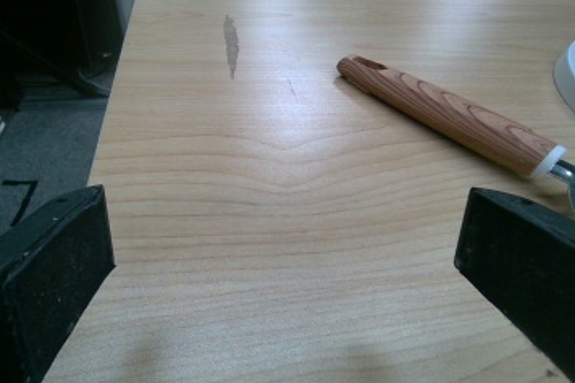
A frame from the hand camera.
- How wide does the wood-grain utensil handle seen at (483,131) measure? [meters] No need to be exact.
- Probably around 0.02 m.
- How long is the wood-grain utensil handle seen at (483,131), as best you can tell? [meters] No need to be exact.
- around 0.12 m
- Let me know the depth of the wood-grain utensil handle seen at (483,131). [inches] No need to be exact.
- I'd estimate 7 in.
